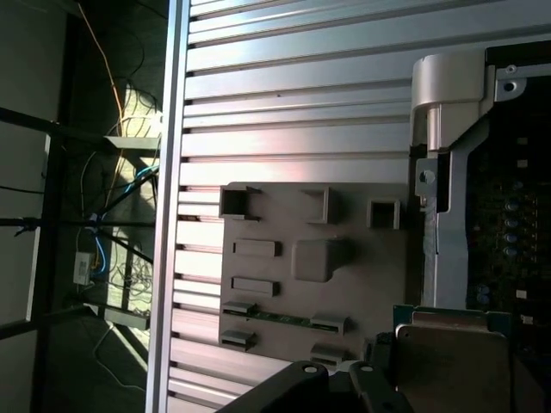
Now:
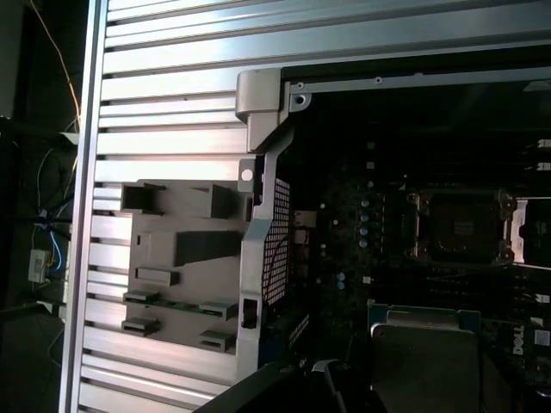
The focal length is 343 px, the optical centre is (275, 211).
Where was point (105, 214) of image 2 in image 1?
[191, 220]
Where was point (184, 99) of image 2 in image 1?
[278, 95]
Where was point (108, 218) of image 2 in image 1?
[194, 224]
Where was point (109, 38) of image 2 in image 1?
[192, 34]
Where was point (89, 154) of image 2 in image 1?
[173, 156]
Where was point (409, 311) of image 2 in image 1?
on the gripper
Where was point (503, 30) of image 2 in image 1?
out of view
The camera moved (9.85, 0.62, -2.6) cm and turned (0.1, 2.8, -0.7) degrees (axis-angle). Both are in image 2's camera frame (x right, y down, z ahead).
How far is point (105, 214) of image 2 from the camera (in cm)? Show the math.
Same point in image 1: (191, 220)
Lens distortion: small
Corrected for the turn = (191, 220) rotated by (-0.1, -2.8, 0.7) degrees = (173, 220)
Disparity in x = 173 - 105 = 68 px
Pixels from centre = 173 - 275 = -102 px
Depth = (focal length * move right - pixels from centre * move ahead) / disparity = (343 * 9.85 - (-102) * (-2.6)) / 68 = (3378.55 - 265.2) / 68 = 3113.35 / 68 = 45.8 cm
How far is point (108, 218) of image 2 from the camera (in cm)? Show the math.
Same point in image 1: (194, 224)
Lens distortion: small
Corrected for the turn = (194, 224) rotated by (-0.1, -2.8, 0.7) degrees = (176, 224)
Disparity in x = 176 - 108 = 68 px
Pixels from centre = 176 - 275 = -99 px
Depth = (focal length * move right - pixels from centre * move ahead) / disparity = (343 * 9.85 - (-99) * (-2.6)) / 68 = (3378.55 - 257.4) / 68 = 3121.15 / 68 = 45.9 cm
